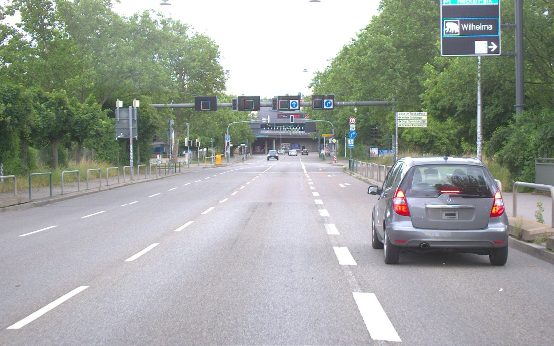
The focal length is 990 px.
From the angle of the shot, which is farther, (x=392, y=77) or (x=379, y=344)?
(x=392, y=77)

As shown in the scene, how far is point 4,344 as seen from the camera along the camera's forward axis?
8024 millimetres

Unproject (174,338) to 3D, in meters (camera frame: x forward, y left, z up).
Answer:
(8.46, 0.86, -1.43)

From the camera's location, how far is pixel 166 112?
78.1m

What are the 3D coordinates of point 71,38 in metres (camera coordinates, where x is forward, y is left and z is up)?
(75.84, 15.65, 10.00)

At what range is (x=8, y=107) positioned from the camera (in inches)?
1351

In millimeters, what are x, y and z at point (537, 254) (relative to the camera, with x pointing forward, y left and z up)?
(15973, -4241, -1361)

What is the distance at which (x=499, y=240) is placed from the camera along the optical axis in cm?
1314

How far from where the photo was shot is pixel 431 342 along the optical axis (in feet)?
27.2

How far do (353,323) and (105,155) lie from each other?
6016cm

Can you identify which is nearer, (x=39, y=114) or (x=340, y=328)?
(x=340, y=328)

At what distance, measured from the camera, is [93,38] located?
2600 inches

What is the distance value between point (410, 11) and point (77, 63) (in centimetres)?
2464

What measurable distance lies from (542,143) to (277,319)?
26729mm

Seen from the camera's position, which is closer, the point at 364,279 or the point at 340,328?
the point at 340,328

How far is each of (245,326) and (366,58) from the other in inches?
2613

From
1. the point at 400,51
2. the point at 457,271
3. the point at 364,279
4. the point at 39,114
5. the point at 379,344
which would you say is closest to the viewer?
the point at 379,344

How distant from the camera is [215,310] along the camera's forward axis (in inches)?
391

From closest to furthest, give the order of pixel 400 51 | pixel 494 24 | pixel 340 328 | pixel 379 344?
pixel 379 344, pixel 340 328, pixel 494 24, pixel 400 51

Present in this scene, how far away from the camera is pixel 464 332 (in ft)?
28.9

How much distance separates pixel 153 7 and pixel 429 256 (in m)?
55.6

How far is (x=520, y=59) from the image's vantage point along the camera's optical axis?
4149 centimetres

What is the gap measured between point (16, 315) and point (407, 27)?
71.3m
